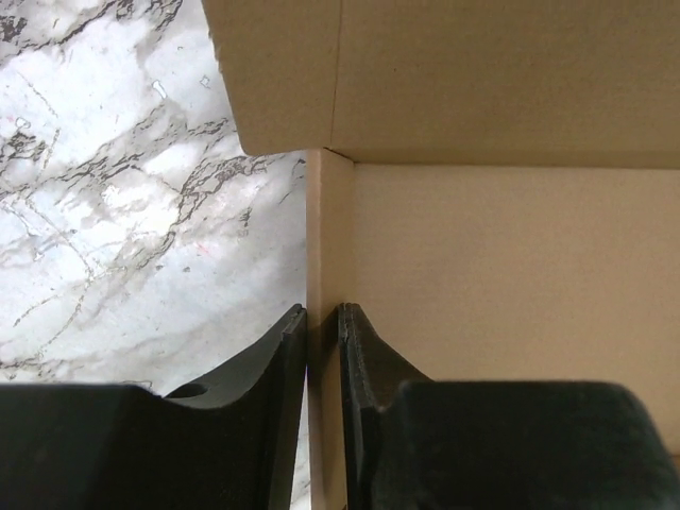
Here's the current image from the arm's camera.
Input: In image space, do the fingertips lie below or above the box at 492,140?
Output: The fingertips appear below the box at 492,140 in the camera image.
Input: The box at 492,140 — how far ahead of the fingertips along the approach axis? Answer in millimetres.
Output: Something like 25mm.
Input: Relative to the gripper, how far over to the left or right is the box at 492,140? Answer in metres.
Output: Roughly 0.052m right for the box at 492,140.
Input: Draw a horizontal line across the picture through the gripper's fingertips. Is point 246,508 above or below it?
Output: Point 246,508 appears below the gripper's fingertips in the picture.
